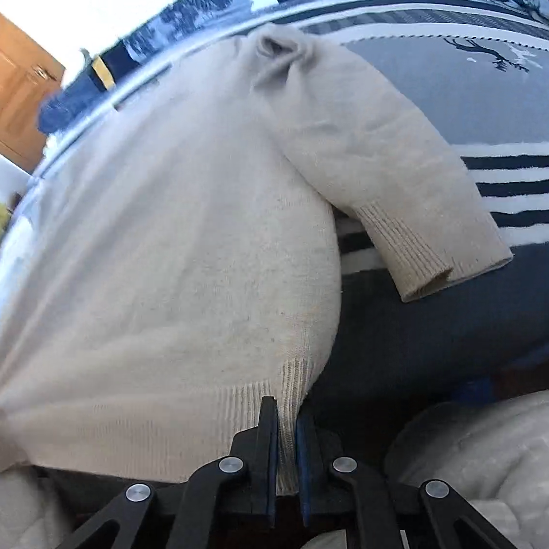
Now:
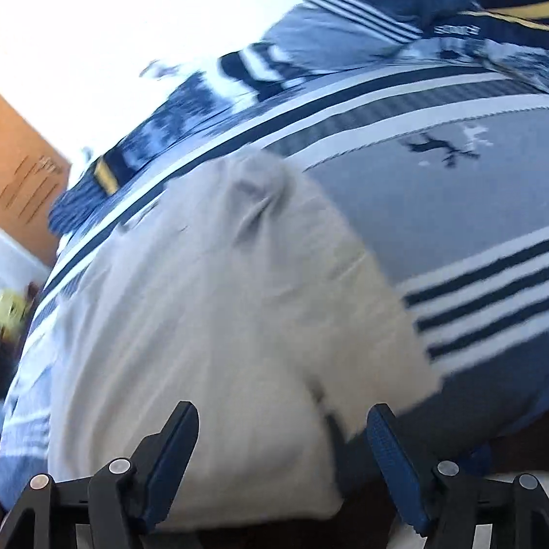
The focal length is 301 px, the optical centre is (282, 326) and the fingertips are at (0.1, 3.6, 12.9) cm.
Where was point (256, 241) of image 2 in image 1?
[281, 88]
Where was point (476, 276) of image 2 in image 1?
[535, 161]
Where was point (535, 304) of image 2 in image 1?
out of view
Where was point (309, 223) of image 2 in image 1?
[345, 79]
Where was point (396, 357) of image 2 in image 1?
[455, 214]
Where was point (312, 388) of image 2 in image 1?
[340, 230]
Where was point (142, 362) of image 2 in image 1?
[121, 221]
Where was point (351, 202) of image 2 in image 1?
[393, 73]
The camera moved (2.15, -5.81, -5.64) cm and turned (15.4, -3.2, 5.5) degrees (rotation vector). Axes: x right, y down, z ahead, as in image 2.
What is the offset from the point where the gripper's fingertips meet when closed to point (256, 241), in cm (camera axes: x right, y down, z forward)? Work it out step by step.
Match in image 1: (281, 88)
Lens distortion: too large to triangulate
Depth ≈ 32.9 cm
Right of the camera ≈ -2.8 cm
Down from the camera ≈ -9.6 cm
From the fingertips = (right, down, depth) − fingertips = (-2.8, -9.6, 32.9) − (0.1, 3.6, 12.9) = (-2.9, -13.2, 20.0) cm
Would closing now pinch that exact spot? no
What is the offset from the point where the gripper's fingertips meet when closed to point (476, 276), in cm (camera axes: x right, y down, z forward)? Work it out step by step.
Match in image 1: (535, 161)
Lens distortion: too large to triangulate
Depth ≈ 20.9 cm
Right of the camera ≈ 16.1 cm
Down from the camera ≈ -4.2 cm
From the fingertips = (right, down, depth) − fingertips = (16.1, -4.2, 20.9) − (0.1, 3.6, 12.9) = (16.0, -7.8, 8.0) cm
Would closing now pinch that exact spot? no
